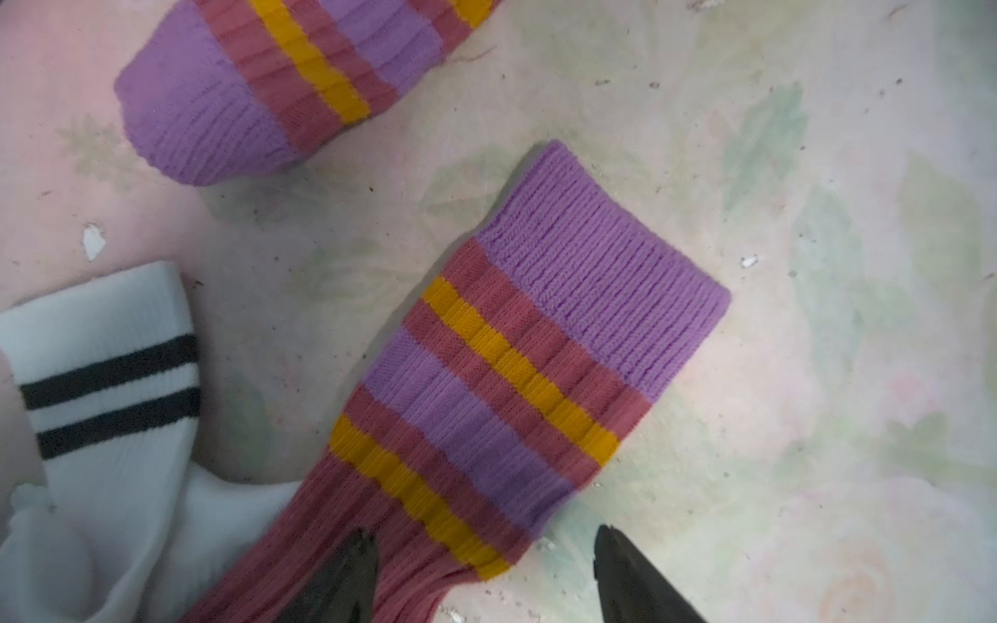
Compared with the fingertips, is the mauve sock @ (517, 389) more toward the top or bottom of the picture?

top

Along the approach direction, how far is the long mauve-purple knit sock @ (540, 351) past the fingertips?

33 mm

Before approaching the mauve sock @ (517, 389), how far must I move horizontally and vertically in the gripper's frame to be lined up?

right: 10 mm, then up: 24 mm

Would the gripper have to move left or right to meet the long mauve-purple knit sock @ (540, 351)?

right

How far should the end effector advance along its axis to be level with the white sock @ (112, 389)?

41 mm

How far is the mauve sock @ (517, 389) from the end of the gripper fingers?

38 mm

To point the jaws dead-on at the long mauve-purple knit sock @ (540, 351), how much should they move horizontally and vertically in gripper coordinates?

right: 17 mm, then up: 34 mm

